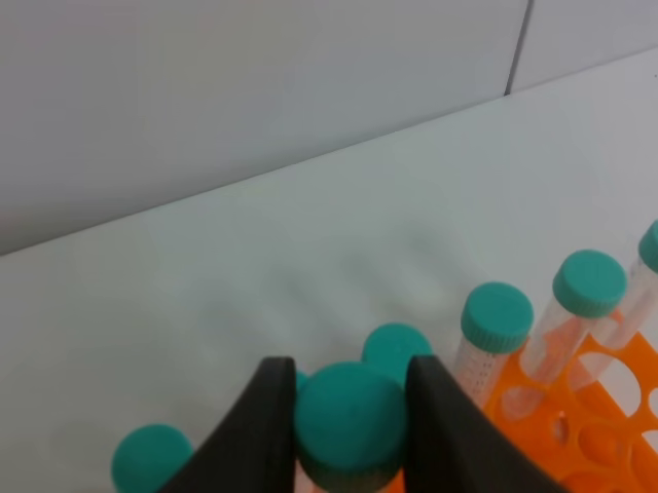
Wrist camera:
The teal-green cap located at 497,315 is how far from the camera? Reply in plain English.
Estimated at 218 millimetres.
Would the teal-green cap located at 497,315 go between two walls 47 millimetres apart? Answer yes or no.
yes
